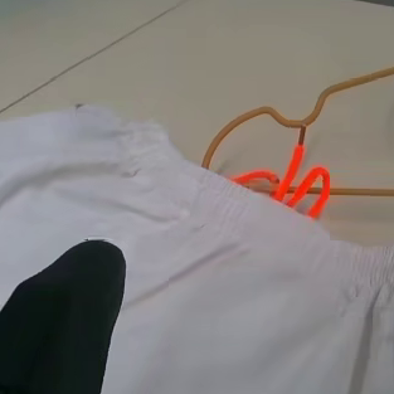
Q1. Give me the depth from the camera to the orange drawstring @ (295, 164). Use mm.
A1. 309 millimetres.

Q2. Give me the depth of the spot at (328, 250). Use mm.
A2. 244 millimetres.

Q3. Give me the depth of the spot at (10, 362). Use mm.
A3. 65 millimetres.

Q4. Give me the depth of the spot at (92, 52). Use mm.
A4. 478 millimetres.

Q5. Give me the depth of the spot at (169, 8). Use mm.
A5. 563 millimetres.

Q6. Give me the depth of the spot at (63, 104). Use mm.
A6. 402 millimetres.

